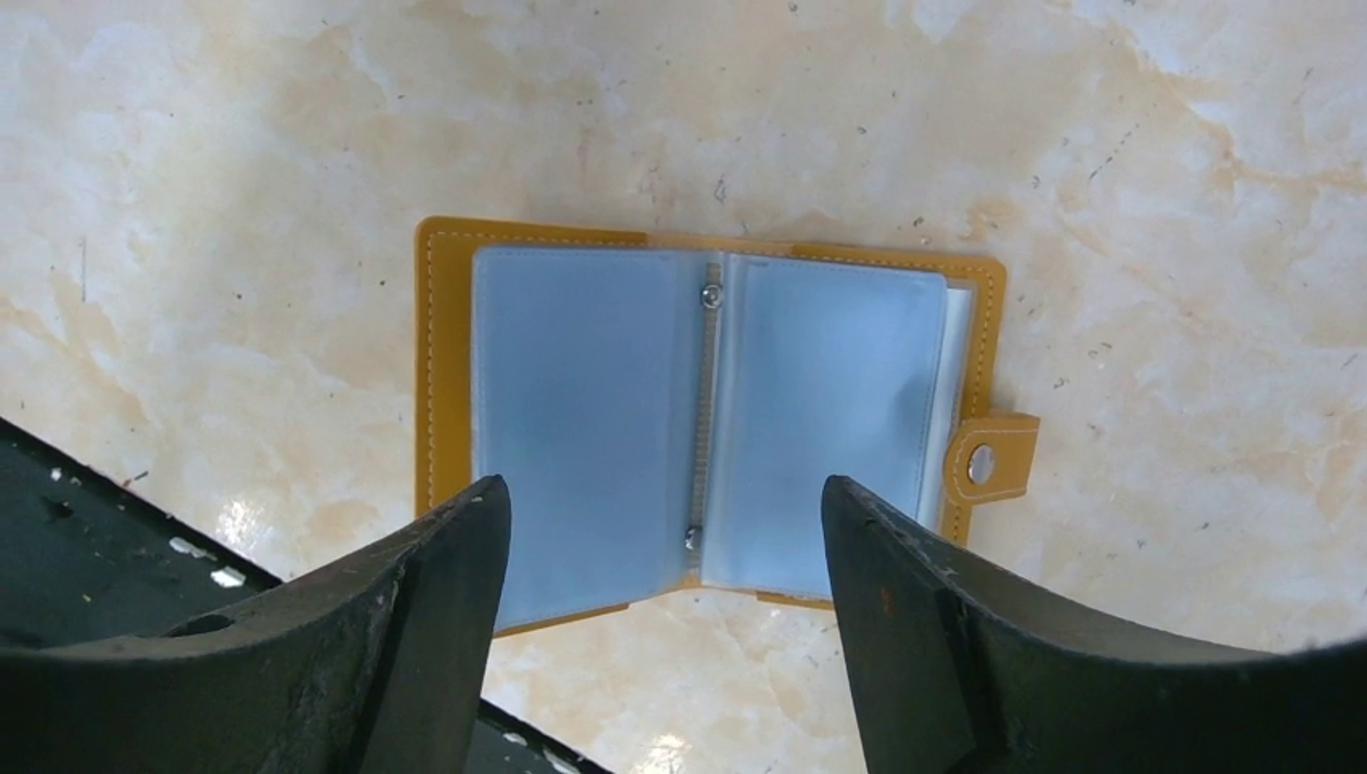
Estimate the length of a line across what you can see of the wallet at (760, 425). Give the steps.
Actual size ≈ 15.7 cm
Endpoints: (418, 425), (1037, 425)
Size in the image = 1037 - 418 = 619 px
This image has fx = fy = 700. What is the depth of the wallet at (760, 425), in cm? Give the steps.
Depth = focal length × actual size / size in the image = 700 × 15.7 / 619 = 17.8 cm
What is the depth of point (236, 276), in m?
0.21
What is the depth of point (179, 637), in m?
0.07
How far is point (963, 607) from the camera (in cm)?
7.9
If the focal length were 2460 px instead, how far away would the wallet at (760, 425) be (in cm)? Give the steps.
Depth = focal length × actual size / size in the image = 2460 × 15.7 / 619 = 62.4 cm
